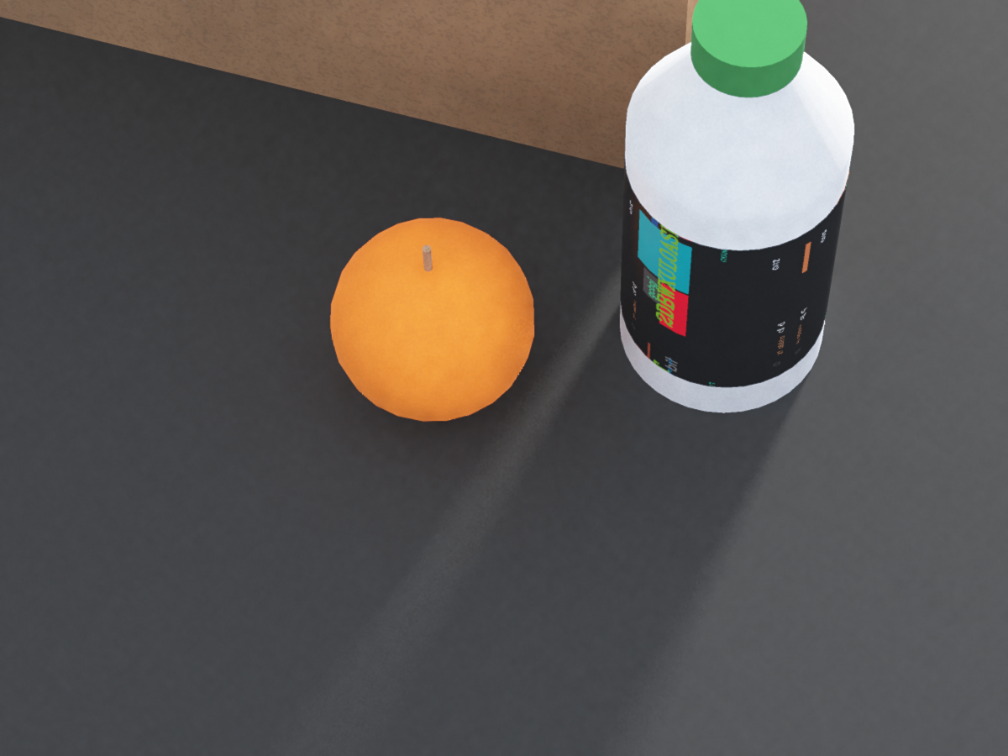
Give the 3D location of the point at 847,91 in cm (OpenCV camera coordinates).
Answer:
(11.3, -9.4, 84.5)

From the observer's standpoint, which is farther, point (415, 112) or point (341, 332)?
point (415, 112)

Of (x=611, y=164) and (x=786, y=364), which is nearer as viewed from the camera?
(x=786, y=364)

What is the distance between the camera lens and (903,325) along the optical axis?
79.8cm

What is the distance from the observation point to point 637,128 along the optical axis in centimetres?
70.5

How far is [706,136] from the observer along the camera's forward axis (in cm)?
68.6

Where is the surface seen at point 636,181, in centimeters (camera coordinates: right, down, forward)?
(3.7, -5.5, 71.2)

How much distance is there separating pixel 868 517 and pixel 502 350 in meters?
0.120

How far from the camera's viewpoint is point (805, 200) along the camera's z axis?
0.696 metres

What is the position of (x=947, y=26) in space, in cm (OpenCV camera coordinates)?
(14.8, -11.7, 85.8)

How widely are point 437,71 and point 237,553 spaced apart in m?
0.170

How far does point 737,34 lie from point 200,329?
0.218 metres

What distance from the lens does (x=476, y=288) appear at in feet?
2.444

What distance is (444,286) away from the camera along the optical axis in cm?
74.3

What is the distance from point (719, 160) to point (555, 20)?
0.363ft

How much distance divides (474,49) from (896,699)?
23.9 centimetres

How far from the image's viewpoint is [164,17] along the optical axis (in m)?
0.840

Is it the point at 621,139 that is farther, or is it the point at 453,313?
the point at 621,139

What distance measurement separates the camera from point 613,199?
2.707 ft

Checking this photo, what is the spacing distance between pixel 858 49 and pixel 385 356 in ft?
0.701

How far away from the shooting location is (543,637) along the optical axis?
746 millimetres
